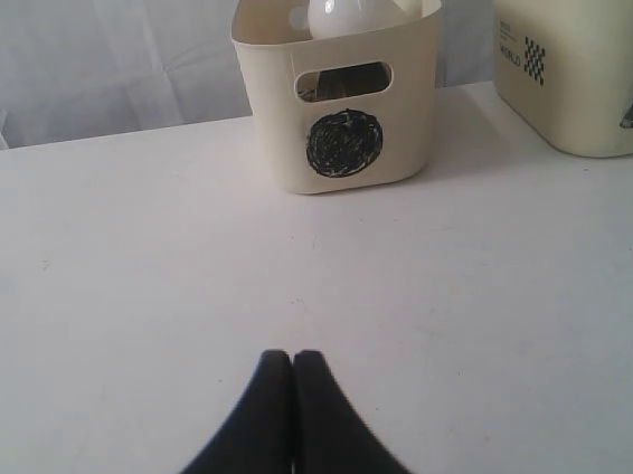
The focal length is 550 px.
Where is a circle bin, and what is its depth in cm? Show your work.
Position in the image: (276, 124)
Edge pixels: (247, 97), (434, 97)
Apparent size = 434 − 247 = 187 px
Actual size ≈ 15.9 cm
Depth = focal length × actual size ÷ apparent size = 550 × 15.9 ÷ 187 = 46.8 cm
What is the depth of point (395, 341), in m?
0.348
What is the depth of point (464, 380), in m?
0.315
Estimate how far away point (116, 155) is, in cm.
66.5
